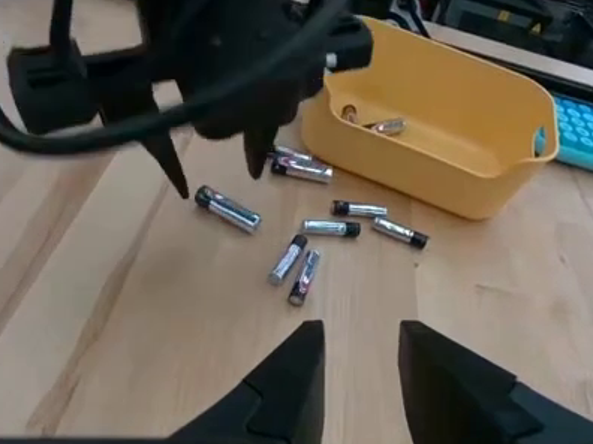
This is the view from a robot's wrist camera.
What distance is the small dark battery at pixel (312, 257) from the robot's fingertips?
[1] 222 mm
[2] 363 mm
[1]
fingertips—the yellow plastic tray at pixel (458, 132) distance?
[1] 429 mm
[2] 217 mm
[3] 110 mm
[1]
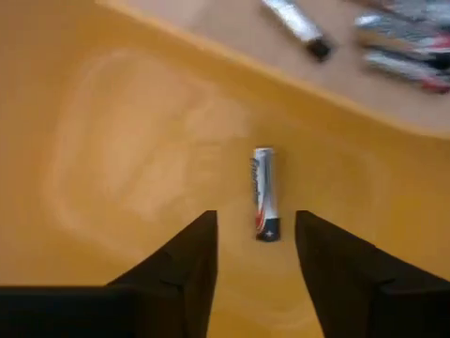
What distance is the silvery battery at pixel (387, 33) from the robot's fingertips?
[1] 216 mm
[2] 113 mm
[2]
